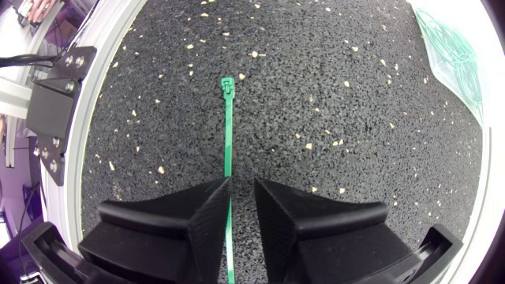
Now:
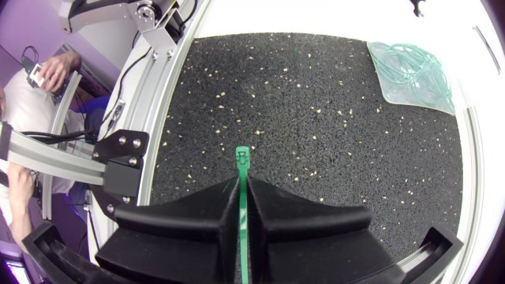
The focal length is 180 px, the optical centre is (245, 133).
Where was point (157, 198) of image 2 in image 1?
[93, 143]
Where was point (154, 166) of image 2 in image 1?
[96, 97]
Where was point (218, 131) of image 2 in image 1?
[190, 46]
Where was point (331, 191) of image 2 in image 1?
[359, 179]
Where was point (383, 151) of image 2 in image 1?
[426, 137]
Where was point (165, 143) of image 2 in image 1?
[116, 64]
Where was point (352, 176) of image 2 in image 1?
[390, 161]
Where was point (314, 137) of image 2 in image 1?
[346, 84]
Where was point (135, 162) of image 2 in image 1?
[72, 88]
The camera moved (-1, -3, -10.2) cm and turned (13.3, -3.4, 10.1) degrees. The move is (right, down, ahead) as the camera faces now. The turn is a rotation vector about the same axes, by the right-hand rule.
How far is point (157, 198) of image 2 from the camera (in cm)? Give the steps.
Same point in image 1: (93, 143)
Lens distortion: too large to triangulate
Estimated depth ≈ 24.0 cm
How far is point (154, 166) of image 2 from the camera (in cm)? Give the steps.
Same point in image 1: (96, 97)
Lens distortion: too large to triangulate
Estimated depth ≈ 25.8 cm
